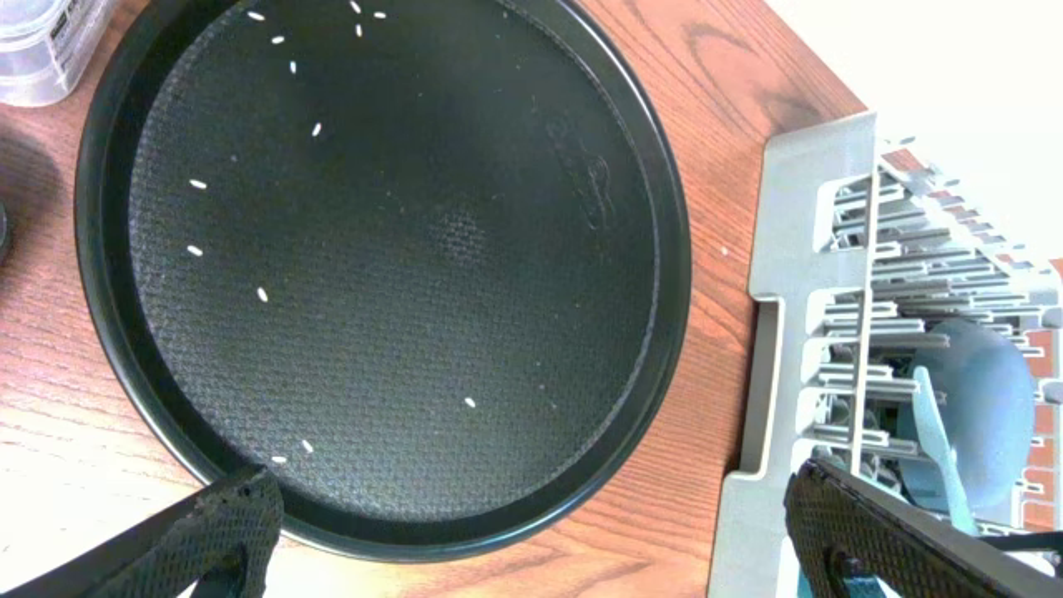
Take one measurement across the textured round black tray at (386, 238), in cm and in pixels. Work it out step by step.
Real size ≈ 36.4 cm
Edge pixels: (83, 279), (688, 279)
Size in pixels = 688 − 83 = 605 px
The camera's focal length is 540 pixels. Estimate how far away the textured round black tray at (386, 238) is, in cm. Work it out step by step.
Depth = focal length × real size / size in pixels = 540 × 36.4 / 605 = 32.5 cm
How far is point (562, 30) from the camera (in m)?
0.368
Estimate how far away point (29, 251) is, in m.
0.220
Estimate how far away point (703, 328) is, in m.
0.447
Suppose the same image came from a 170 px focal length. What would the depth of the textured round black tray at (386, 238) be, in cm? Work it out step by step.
Depth = focal length × real size / size in pixels = 170 × 36.4 / 605 = 10.2 cm
